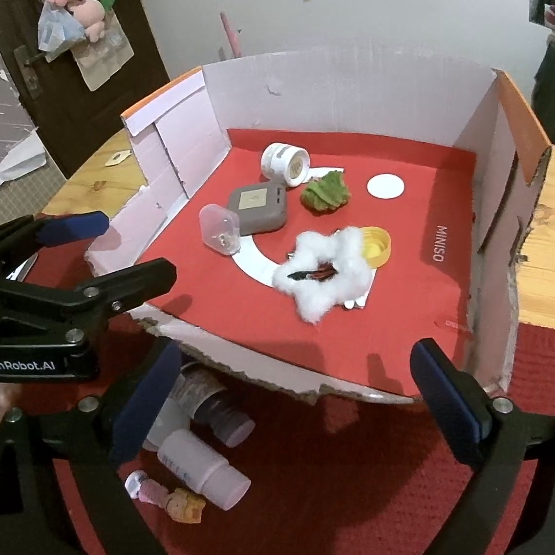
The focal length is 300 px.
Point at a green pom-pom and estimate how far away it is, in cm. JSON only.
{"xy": [326, 193], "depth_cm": 22.4}
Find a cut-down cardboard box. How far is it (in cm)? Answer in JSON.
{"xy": [451, 127], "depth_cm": 20.7}
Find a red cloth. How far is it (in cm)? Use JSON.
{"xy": [353, 488], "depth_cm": 11.9}
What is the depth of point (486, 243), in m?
0.18
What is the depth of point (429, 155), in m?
0.24
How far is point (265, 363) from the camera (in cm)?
14.9
